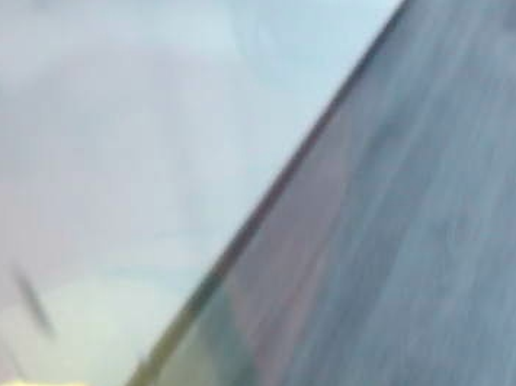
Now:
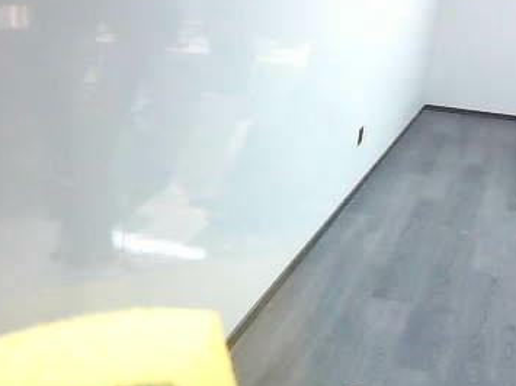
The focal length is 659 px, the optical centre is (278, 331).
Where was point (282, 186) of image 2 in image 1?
out of view
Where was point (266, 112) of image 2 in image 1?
out of view
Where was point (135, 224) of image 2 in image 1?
out of view
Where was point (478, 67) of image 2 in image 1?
out of view
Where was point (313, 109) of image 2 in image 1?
out of view
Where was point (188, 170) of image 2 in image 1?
out of view
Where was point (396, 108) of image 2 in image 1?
out of view
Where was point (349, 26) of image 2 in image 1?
out of view
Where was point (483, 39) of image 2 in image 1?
out of view
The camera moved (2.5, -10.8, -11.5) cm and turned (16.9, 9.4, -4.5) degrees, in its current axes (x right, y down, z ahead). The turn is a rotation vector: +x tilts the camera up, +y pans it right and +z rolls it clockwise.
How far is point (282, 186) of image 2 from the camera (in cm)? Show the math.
Match in image 1: out of view, so can't triangulate
Depth by eye: about 225.5 cm
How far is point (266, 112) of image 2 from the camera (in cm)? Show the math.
Match in image 1: out of view, so can't triangulate
Depth by eye: about 190.2 cm
